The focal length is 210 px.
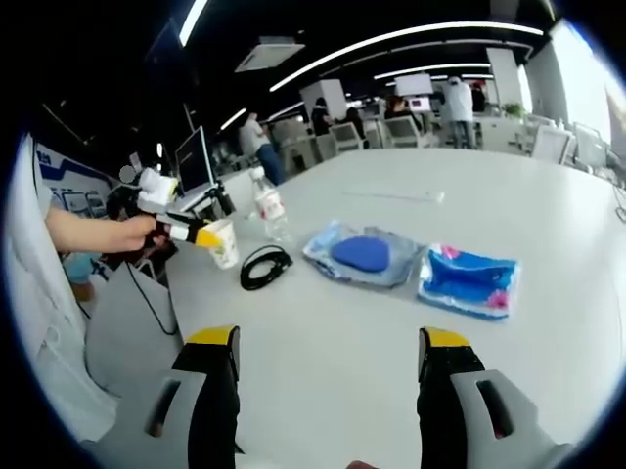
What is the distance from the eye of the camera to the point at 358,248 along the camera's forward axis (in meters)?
0.353

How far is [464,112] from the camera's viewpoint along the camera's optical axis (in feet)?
5.813

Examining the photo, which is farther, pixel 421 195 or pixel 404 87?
pixel 404 87

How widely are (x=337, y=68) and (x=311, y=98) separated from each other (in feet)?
3.508

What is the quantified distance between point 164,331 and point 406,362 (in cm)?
42.7

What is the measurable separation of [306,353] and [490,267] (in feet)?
0.828

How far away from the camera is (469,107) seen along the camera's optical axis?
1710mm

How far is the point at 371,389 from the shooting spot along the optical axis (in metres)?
0.165

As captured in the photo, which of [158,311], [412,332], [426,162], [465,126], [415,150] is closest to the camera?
[412,332]

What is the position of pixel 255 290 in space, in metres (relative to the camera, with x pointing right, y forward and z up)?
(-0.125, 0.352, -0.095)

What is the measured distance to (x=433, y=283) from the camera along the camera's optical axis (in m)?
0.244

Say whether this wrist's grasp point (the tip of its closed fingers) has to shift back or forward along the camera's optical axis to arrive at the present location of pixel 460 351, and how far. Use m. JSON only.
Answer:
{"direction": "back", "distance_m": 0.059}

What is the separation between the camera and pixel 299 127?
14.659ft

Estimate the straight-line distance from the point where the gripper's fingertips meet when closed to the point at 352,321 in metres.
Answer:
0.132

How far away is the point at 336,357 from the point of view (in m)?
0.211

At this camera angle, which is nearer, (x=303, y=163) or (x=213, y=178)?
(x=213, y=178)

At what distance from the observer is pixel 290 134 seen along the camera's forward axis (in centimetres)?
456.6

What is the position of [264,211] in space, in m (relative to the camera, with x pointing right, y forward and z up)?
(-0.132, 0.439, 0.060)

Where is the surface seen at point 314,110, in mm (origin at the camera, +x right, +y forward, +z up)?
(-184, 3258, 2335)

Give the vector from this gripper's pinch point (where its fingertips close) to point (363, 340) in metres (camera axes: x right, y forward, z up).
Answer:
(0.034, 0.092, -0.065)

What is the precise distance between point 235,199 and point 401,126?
7.157 feet

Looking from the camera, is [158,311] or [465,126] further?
[465,126]

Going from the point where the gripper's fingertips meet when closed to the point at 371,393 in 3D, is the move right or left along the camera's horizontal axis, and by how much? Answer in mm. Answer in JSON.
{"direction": "right", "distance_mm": 36}

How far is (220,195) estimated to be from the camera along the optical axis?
84.1 centimetres

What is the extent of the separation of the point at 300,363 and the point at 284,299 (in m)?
0.121

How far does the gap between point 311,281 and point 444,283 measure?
20.5 cm

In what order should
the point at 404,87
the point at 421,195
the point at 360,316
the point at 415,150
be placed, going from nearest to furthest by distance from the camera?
the point at 360,316
the point at 421,195
the point at 415,150
the point at 404,87
